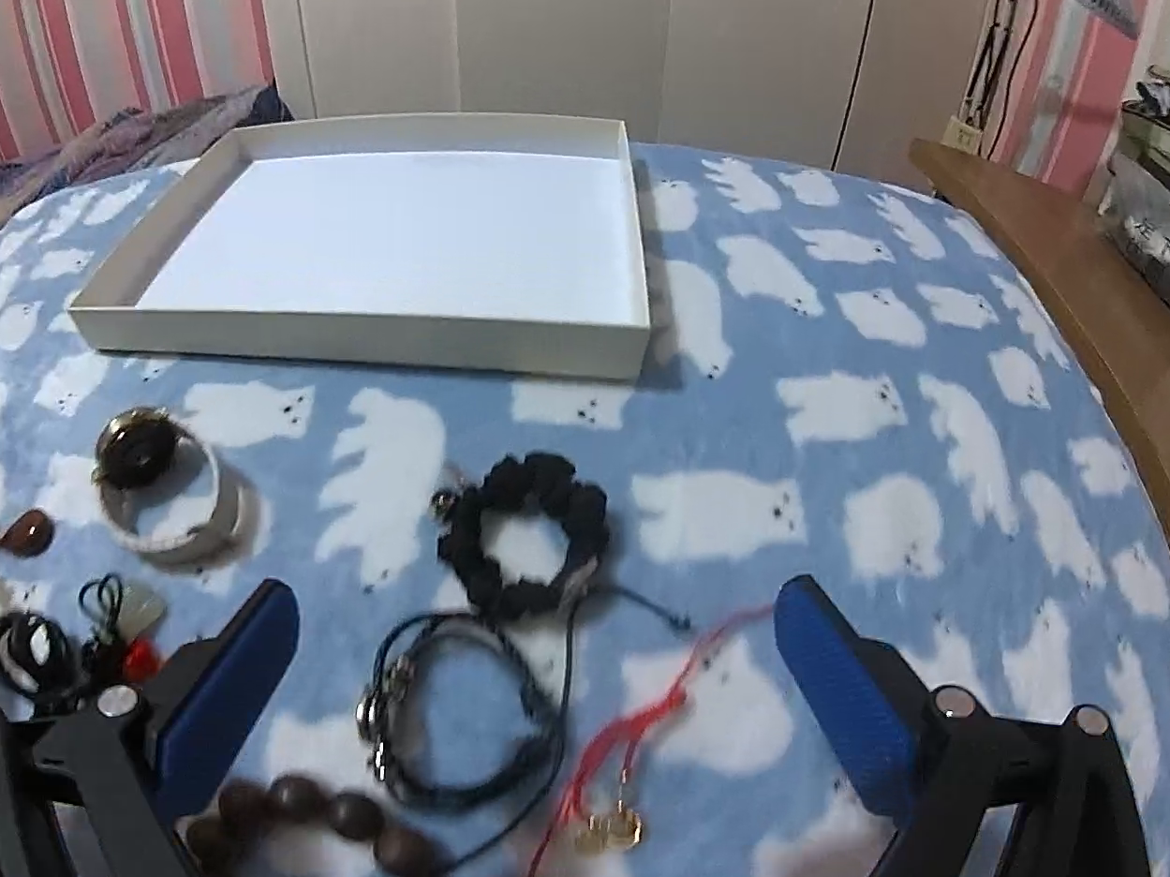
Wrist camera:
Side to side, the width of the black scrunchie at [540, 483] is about 6 cm.
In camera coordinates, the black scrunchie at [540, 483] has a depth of 22 cm.
